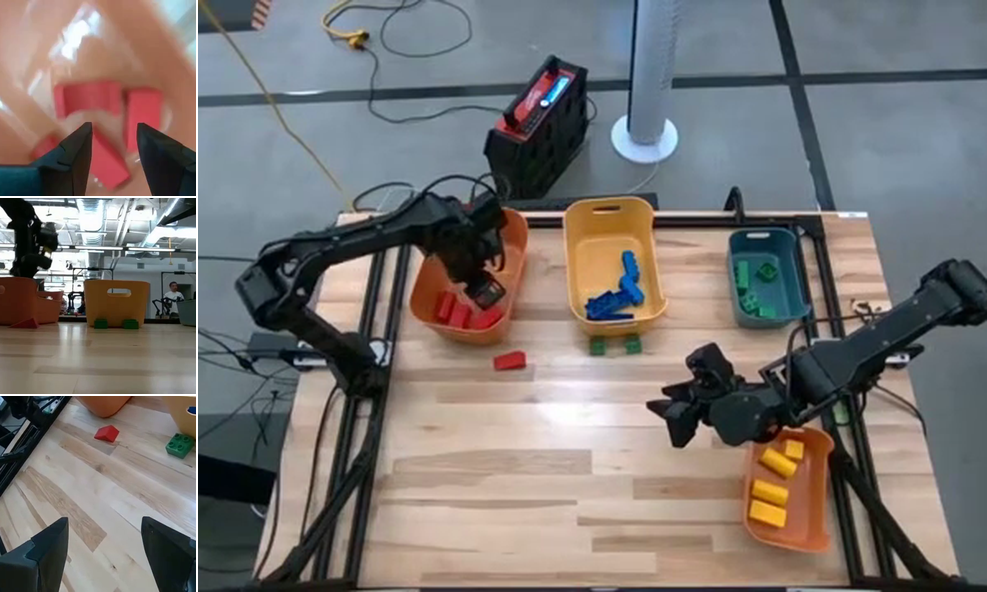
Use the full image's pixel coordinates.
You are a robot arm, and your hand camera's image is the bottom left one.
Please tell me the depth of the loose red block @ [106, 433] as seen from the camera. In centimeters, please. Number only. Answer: 41.3
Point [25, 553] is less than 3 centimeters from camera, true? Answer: No
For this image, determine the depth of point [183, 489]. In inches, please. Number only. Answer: 11.7
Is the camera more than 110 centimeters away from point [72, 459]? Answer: No
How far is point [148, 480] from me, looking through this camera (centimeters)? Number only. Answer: 33.5
